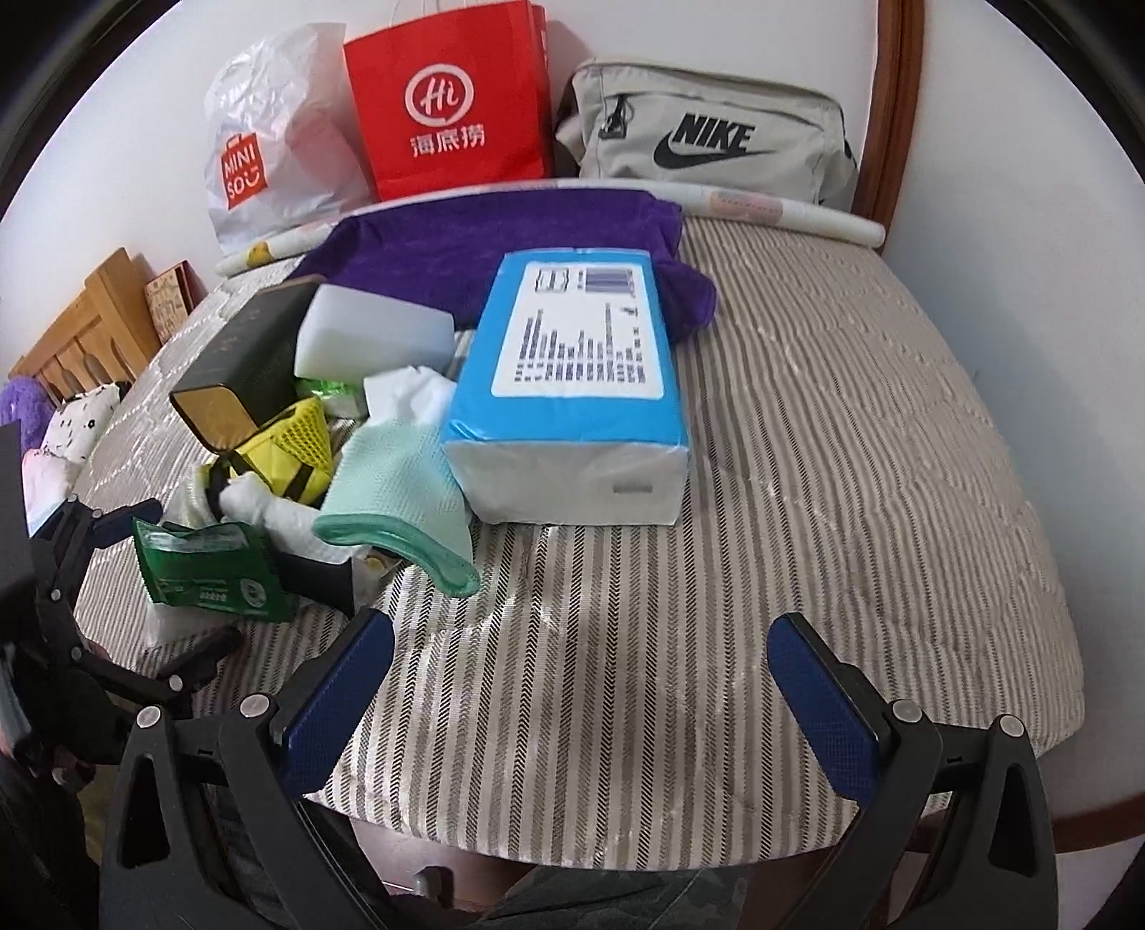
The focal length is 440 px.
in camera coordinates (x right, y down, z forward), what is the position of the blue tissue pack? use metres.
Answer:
-0.005, -0.024, 0.154
